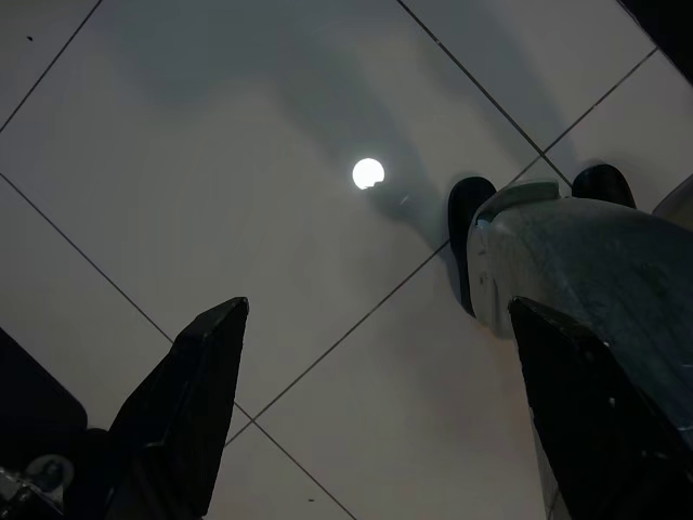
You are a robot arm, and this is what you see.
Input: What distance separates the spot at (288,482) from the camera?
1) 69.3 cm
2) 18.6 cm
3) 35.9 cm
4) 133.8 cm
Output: 1
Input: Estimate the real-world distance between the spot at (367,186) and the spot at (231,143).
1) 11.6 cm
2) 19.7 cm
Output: 2
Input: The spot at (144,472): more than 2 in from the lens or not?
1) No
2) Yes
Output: 2
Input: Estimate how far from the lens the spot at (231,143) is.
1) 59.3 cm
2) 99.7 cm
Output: 1
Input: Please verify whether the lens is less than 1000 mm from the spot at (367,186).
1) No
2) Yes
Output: 2
